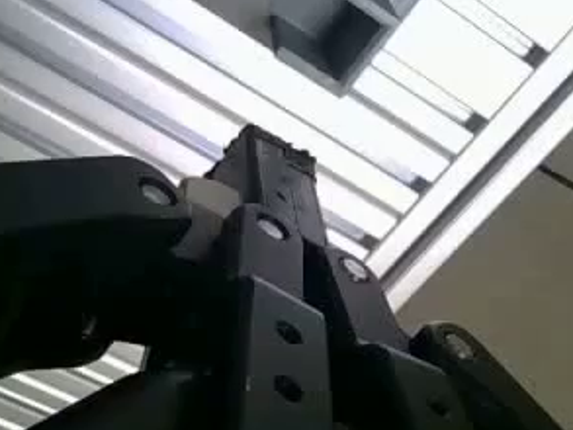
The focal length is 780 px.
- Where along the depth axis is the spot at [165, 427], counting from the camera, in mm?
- Estimated at 80 millimetres.
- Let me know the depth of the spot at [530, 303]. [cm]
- Estimated at 147.3 centimetres.
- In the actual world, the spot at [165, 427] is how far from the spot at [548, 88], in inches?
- approx 12.5 inches
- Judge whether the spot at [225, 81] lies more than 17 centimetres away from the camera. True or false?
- True
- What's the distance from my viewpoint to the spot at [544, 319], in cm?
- 149.5 centimetres or so.
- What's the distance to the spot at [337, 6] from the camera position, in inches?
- Its depth is about 12.7 inches.
